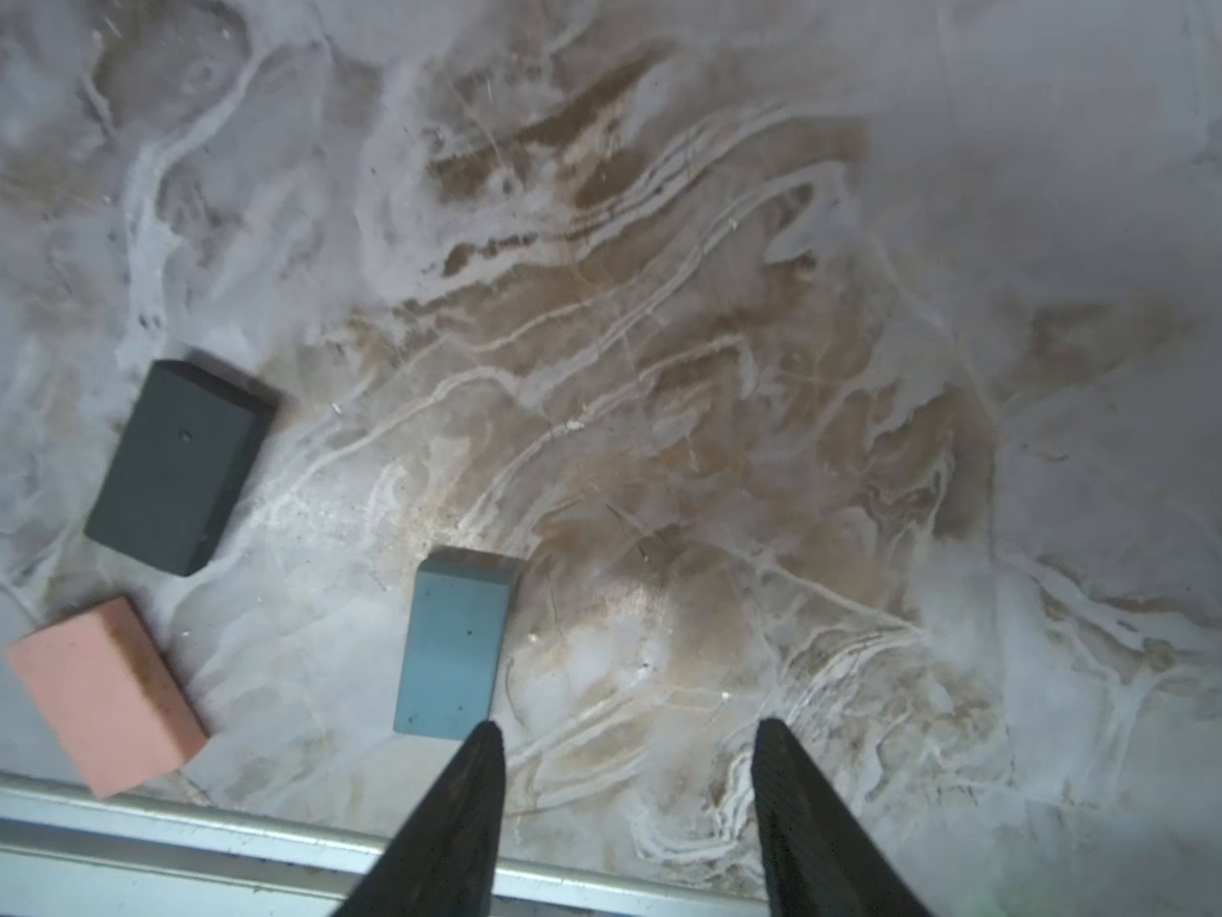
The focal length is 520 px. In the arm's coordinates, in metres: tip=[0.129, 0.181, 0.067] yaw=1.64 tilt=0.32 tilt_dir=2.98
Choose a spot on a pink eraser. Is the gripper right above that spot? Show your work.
Pink eraser: at (89, 666)
Spot straight below the gripper: (620, 610)
Offset right in the picture ≈ -0.133 m
Offset up in the picture ≈ -0.005 m
Picture right, in the arm's axes = (cos(yaw), sin(yaw)) = (cos(1.64), sin(1.64)) = (-0.069, 0.998)
Picture up, in the arm's axes = (-sin(yaw), cos(yaw)) = (-0.998, -0.069)
Move = offset right × picture right + offset up × picture up = -0.133 × (-0.069, 0.998) + (-0.005) × (-0.998, -0.069) = (0.014, -0.132) m
Target = tip + move = (0.129, 0.181) + (0.014, -0.132) = (0.143, 0.049) m
Length of the move = √(0.014² + (-0.132)²) = 0.133 m
Lined up (within 0.02 m)? 0.133 ≥ 0.02, so no
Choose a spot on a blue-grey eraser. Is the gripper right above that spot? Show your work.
Blue-grey eraser: at (467, 581)
Spot straight below the gripper: (620, 610)
Offset right in the picture ≈ -0.041 m
Offset up in the picture ≈ 0.013 m
Picture right, in the arm's axes = (cos(yaw), sin(yaw)) = (cos(1.64), sin(1.64)) = (-0.069, 0.998)
Picture up, in the arm's axes = (-sin(yaw), cos(yaw)) = (-0.998, -0.069)
Move = offset right × picture right + offset up × picture up = -0.041 × (-0.069, 0.998) + 0.013 × (-0.998, -0.069) = (-0.010, -0.042) m
Target = tip + move = (0.129, 0.181) + (-0.010, -0.042) = (0.119, 0.139) m
Length of the move = √((-0.010)² + (-0.042)²) = 0.043 m
Lined up (within 0.02 m)? 0.043 ≥ 0.02, so no
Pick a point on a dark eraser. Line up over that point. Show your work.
Dark eraser: at (196, 428)
Spot straight below the gripper: (620, 610)
Offset right in the picture ≈ -0.101 m
Offset up in the picture ≈ 0.051 m
Picture right, in the arm's axes = (cos(yaw), sin(yaw)) = (cos(1.64), sin(1.64)) = (-0.069, 0.998)
Picture up, in the arm's axes = (-sin(yaw), cos(yaw)) = (-0.998, -0.069)
Move = offset right × picture right + offset up × picture up = -0.101 × (-0.069, 0.998) + 0.051 × (-0.998, -0.069) = (-0.044, -0.104) m
Target = tip + move = (0.129, 0.181) + (-0.044, -0.104) = (0.085, 0.077) m
Length of the move = √((-0.044)² + (-0.104)²) = 0.113 m
Already lined up (within 0.02 m)? 0.113 ≥ 0.02, so no
